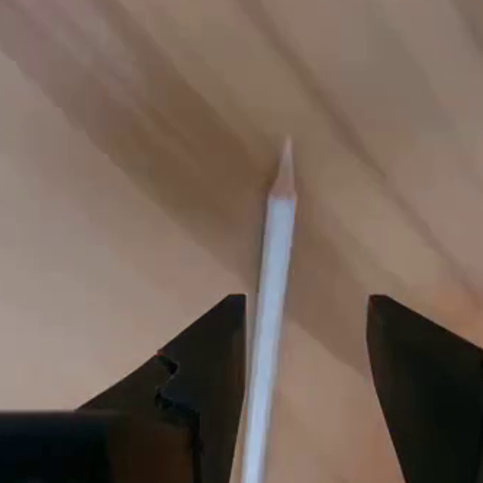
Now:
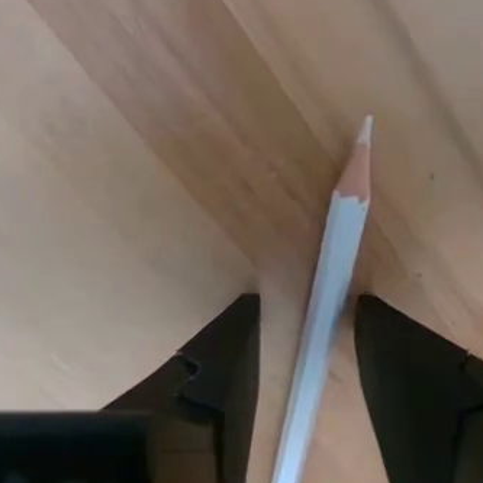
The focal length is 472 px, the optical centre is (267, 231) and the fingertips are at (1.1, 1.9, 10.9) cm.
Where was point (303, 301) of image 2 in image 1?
[254, 279]
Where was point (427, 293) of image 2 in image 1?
[345, 261]
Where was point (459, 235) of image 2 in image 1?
[362, 214]
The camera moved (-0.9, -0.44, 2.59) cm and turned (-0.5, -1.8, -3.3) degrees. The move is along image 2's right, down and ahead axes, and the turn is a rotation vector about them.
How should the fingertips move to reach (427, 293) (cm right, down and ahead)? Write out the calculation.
Same point in image 1: (345, 261)
Lens distortion: small
Without the rotation = (345, 261) rotated by (0.5, 1.8, 3.3) degrees = (359, 262)
Disparity in x = 359 - 427 = -68 px
Pixels from centre = 359 - 267 = 92 px
Depth = (focal length * move right - pixels from centre * move ahead) / disparity = (472 * (-0.9) - 92 * 2.59) / (-68) = (-424.8 - 238.28) / (-68) = -663.08 / (-68) = 9.8 cm
Right of the camera = (x - centre x) * depth / focal length = (427 - 267) * 9.8 / 472 = 3.3 cm
Down from the camera = (y - centre y) * depth / focal length = (293 - 231) * 9.8 / 472 = 1.3 cm
Offset = (right, down, depth) - fingertips = (3.3, 1.3, 9.8) - (1.1, 1.9, 10.9) = (2.2, -0.6, -1.1) cm
Would closing now pinch that exact spot? maybe
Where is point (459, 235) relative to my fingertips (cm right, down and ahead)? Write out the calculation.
Same point in image 1: (362, 214)
Lens distortion: small
Without the rotation = (362, 214) rotated by (0.5, 1.8, 3.3) degrees = (379, 216)
Disparity in x = 379 - 459 = -80 px
Pixels from centre = 379 - 267 = 112 px
Depth = (focal length * move right - pixels from centre * move ahead) / disparity = (472 * (-0.9) - 112 * 2.59) / (-80) = (-424.8 - 290.08) / (-80) = -714.88 / (-80) = 8.9 cm
Right of the camera = (x - centre x) * depth / focal length = (459 - 267) * 8.9 / 472 = 3.6 cm
Down from the camera = (y - centre y) * depth / focal length = (235 - 231) * 8.9 / 472 = 0.1 cm
Offset = (right, down, depth) - fingertips = (3.6, 0.1, 8.9) - (1.1, 1.9, 10.9) = (2.5, -1.8, -2.0) cm
Would closing now pinch that exact spot? no
